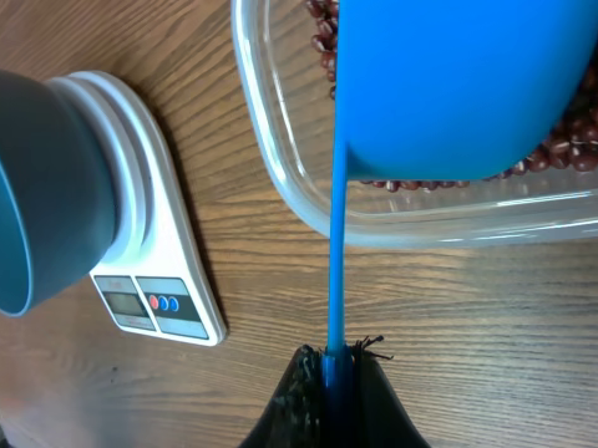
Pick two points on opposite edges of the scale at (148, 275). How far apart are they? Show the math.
Real span ≈ 21.6 cm
Edges: (84, 72), (170, 339)
Span in pixels = √((170 - 84)² + (339 - 72)²) = 281 px
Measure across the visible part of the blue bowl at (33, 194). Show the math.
Real span ≈ 13.7 cm
Edges: (34, 81), (34, 305)
Span in pixels = 305 - 81 = 224 px
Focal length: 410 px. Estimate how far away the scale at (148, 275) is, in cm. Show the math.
Depth = focal length · real span / span in pixels = 410 · 21.6 / 281 = 31.5 cm
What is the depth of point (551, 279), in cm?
17.8
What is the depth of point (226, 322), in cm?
31.6
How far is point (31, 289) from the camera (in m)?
0.234
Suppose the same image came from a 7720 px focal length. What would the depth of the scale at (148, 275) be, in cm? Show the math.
Depth = focal length · real span / span in pixels = 7720 · 21.6 / 281 = 593.4 cm
